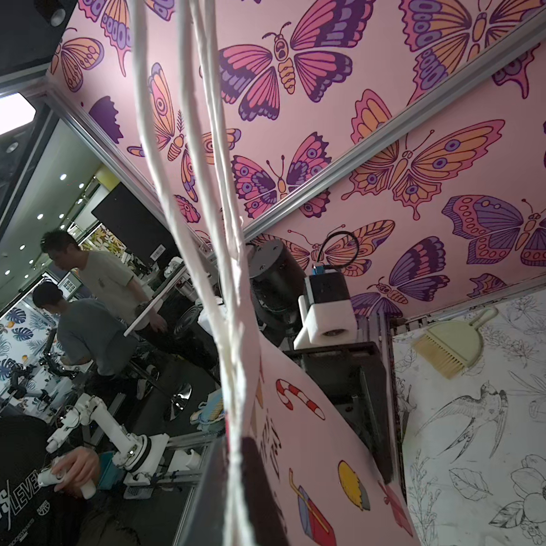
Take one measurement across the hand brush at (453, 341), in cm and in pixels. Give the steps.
Actual span ~ 15.0 cm
Endpoints: (432, 365), (485, 308)
Apparent span = sqrt((485 - 432)**2 + (365 - 308)**2) = 78 px
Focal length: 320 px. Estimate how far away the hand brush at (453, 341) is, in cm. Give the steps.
Depth = focal length * actual span / apparent span = 320 * 15.0 / 78 = 61.5 cm
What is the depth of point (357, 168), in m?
0.635
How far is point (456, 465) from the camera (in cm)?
50.7
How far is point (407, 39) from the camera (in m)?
0.499
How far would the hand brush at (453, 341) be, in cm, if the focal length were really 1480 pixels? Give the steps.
Depth = focal length * actual span / apparent span = 1480 * 15.0 / 78 = 284.6 cm
